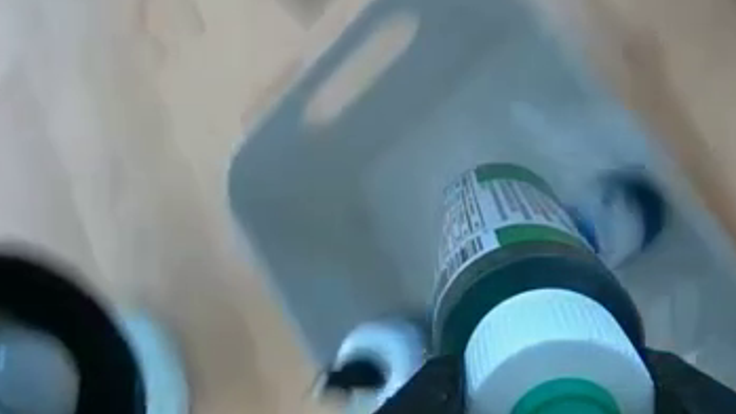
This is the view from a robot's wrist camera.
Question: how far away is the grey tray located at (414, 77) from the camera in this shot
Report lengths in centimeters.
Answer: Approximately 29.6 centimeters.

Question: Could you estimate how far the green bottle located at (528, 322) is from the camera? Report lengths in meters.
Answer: Estimated at 0.088 meters.

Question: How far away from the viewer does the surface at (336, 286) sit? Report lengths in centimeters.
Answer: 29.4 centimeters or so.

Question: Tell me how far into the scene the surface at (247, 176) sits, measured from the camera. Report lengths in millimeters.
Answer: Maybe 274 millimeters.

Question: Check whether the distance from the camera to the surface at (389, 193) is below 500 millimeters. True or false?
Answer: true

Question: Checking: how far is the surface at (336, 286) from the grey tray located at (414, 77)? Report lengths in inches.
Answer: They're about 3.7 inches apart.

